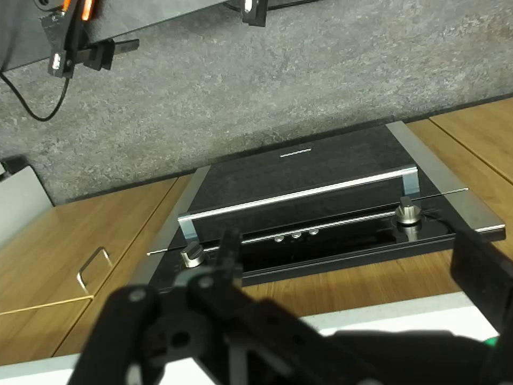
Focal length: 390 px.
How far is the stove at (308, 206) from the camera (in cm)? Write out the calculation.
Actual size ~ 58.9 cm
Opposite edges: (158, 234), (458, 179)
Size in pixels = sqrt((458 - 158)**2 + (234 - 179)**2) = 305 px
Distance = focal length * actual size / size in pixels = 390 * 58.9 / 305 = 75.3 cm
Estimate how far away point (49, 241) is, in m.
1.064
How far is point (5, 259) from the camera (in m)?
1.041
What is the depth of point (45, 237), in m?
1.115
